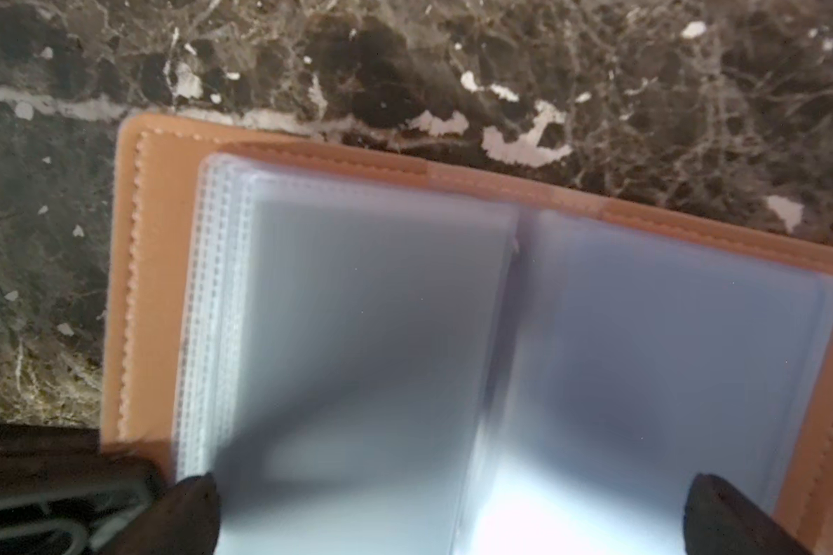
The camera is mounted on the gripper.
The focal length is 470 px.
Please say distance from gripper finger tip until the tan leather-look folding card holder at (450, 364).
Something like 0.024 m.
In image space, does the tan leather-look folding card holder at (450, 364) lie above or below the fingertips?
In the image, the tan leather-look folding card holder at (450, 364) is above the fingertips.
